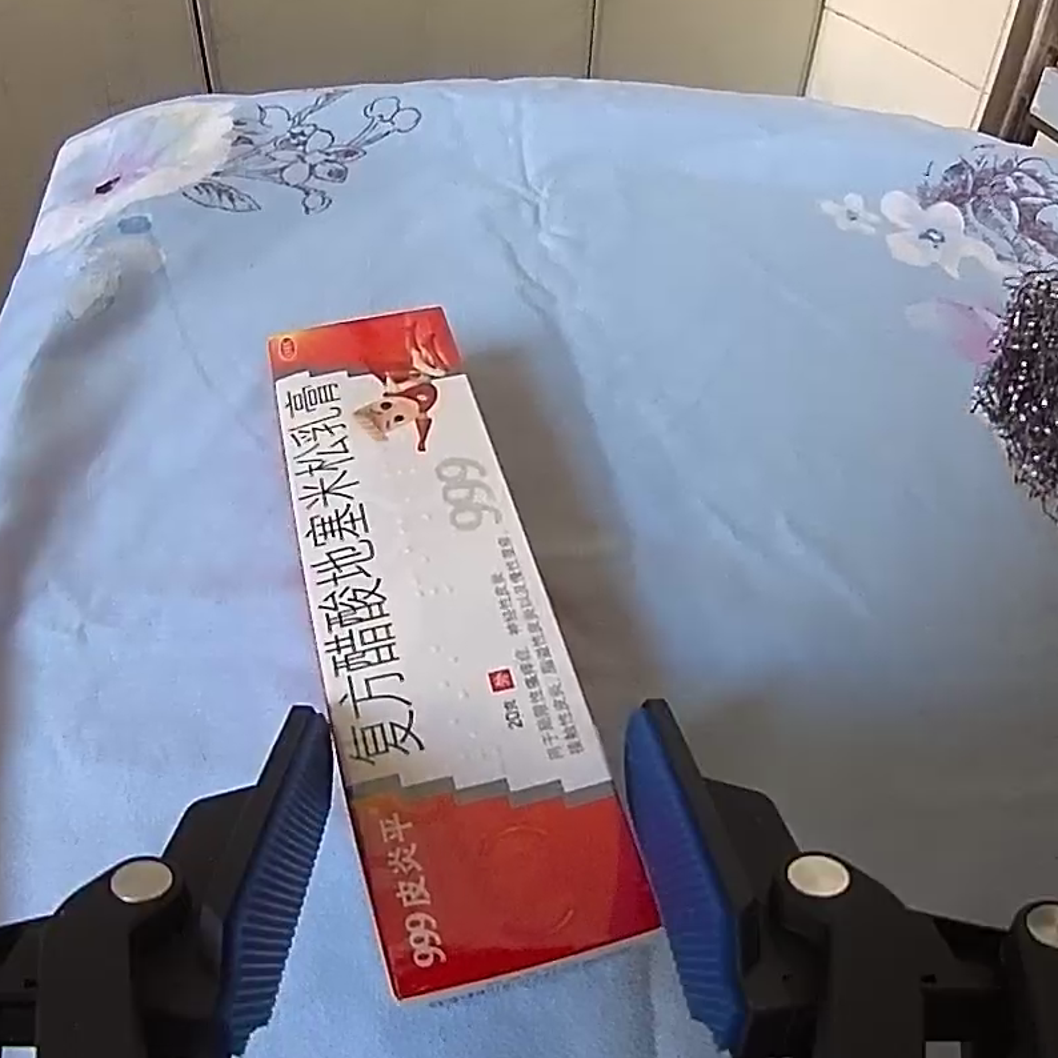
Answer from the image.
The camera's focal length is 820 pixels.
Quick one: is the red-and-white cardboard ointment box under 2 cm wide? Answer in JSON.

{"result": false}

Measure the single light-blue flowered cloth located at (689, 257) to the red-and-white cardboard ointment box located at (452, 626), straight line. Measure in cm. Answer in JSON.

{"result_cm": 15.6}

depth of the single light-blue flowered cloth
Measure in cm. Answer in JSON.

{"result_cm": 23.7}

